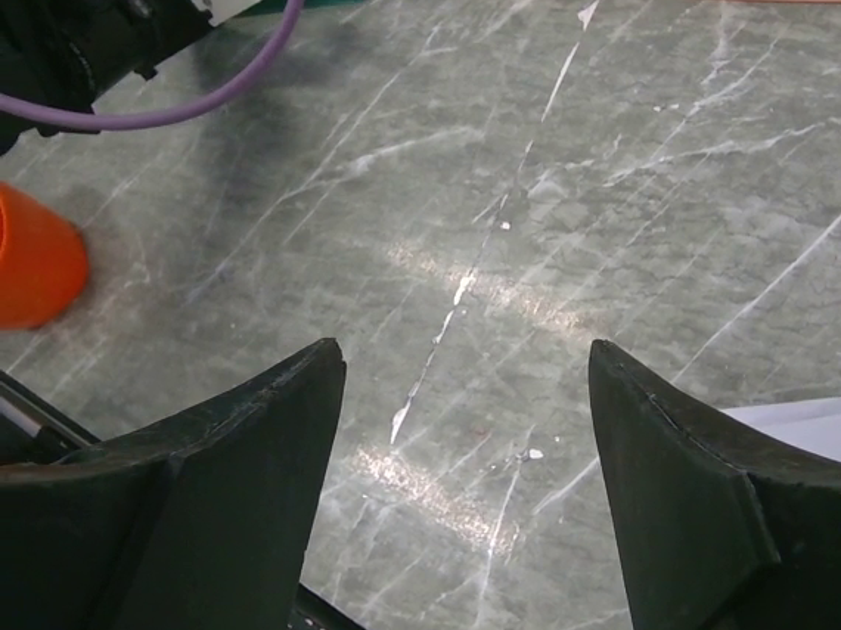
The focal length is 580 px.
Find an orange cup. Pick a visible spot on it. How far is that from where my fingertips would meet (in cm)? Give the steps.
Where the fingertips would meet: pixel (463, 355), depth ≈ 14.9 cm
Orange cup: pixel (45, 263), depth ≈ 42.5 cm
Forward = object depth − fingertip depth = 42.5 − 14.9 = 27.6 cm
Right of the fingertips ≈ -32.0 cm
Down from the fingertips ≈ -3.3 cm
Straight-line distance = √(forward² + right² + down²) = √(27.6² + (-32.0)² + (-3.3)²) = 42.4 cm
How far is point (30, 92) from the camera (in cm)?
29.6
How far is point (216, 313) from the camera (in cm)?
42.0
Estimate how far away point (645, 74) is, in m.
0.376
